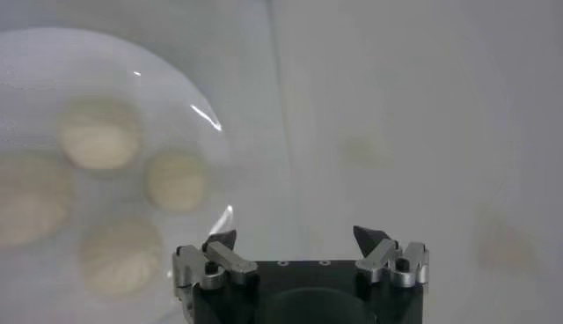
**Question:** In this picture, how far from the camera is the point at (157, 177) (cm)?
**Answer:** 35.7 cm

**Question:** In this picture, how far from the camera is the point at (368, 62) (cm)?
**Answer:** 46.4 cm

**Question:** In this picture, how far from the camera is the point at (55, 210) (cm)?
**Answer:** 27.7 cm

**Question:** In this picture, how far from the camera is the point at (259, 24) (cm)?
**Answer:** 55.8 cm

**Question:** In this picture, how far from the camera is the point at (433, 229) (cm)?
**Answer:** 41.1 cm

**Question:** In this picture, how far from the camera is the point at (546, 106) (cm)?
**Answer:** 32.6 cm

